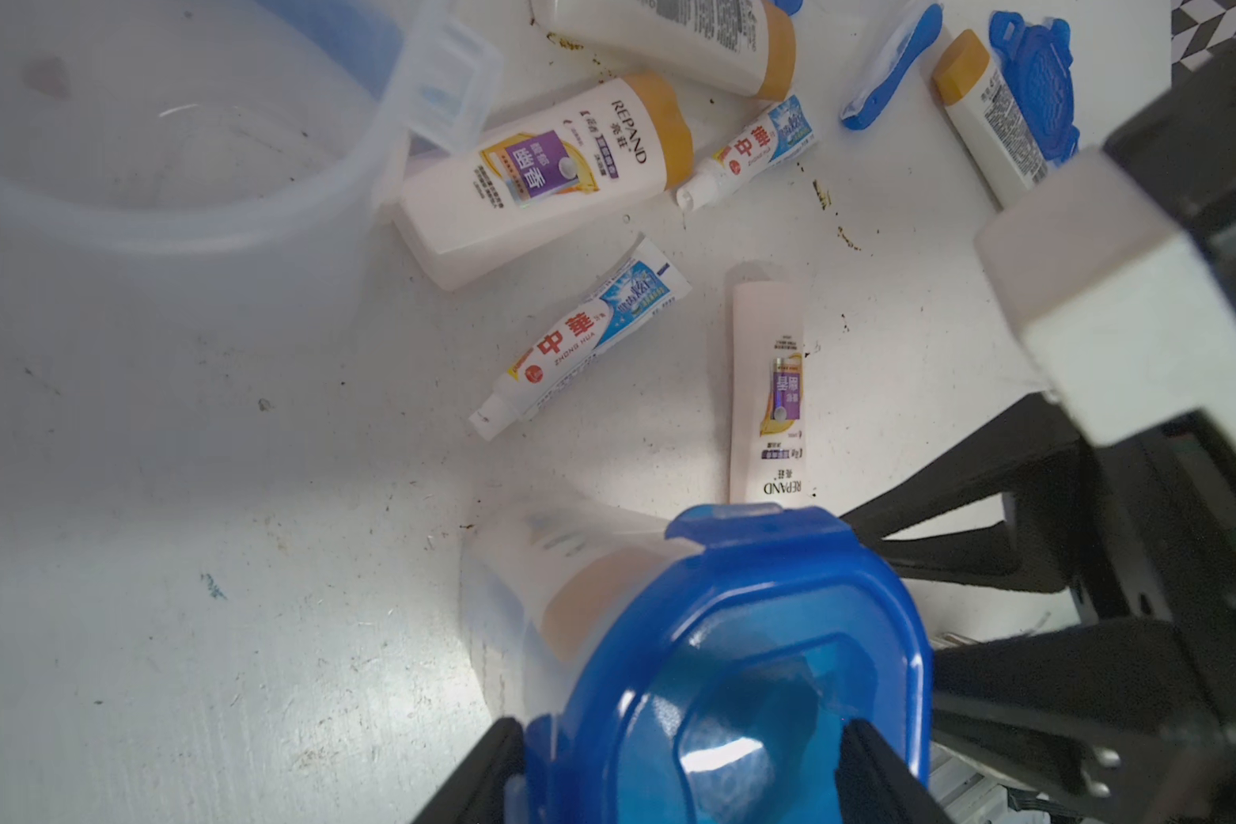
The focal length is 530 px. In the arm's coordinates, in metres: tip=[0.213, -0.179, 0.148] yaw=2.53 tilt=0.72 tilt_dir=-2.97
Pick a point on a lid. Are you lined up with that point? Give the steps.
Lid: at (740, 665)
Spot straight below the gripper: (660, 734)
Error right in the image ≈ 0.007 m
Error up in the image ≈ 0.015 m
Image right, in the arm's axes = (cos(yaw), sin(yaw)) = (cos(2.53), sin(2.53)) = (-0.819, 0.574)
Image up, in the arm's axes = (-sin(yaw), cos(yaw)) = (-0.574, -0.819)
Move = error right * image right + error up * image up = 0.007 * (-0.819, 0.574) + 0.015 * (-0.574, -0.819) = (-0.014, -0.008) m
New position = tip + move = (0.213, -0.179) + (-0.014, -0.008) = (0.199, -0.187) m
Length of the move = sqrt((-0.014)^2 + (-0.008)^2) = 0.016 m
Lined up (within 0.02 m)? 0.016 < 0.02, so yes
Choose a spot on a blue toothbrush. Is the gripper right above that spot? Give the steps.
Blue toothbrush: at (888, 68)
Spot straight below the gripper: (660, 734)
Error right in the image ≈ 0.216 m
Error up in the image ≈ 0.246 m
Image right, in the arm's axes = (cos(yaw), sin(yaw)) = (cos(2.53), sin(2.53)) = (-0.819, 0.574)
Image up, in the arm's axes = (-sin(yaw), cos(yaw)) = (-0.574, -0.819)
Move = error right * image right + error up * image up = 0.216 * (-0.819, 0.574) + 0.246 * (-0.574, -0.819) = (-0.318, -0.077) m
New position = tip + move = (0.213, -0.179) + (-0.318, -0.077) = (-0.105, -0.256) m
Length of the move = sqrt((-0.318)^2 + (-0.077)^2) = 0.327 m
Lined up (within 0.02 m)? 0.327 >= 0.02, so no
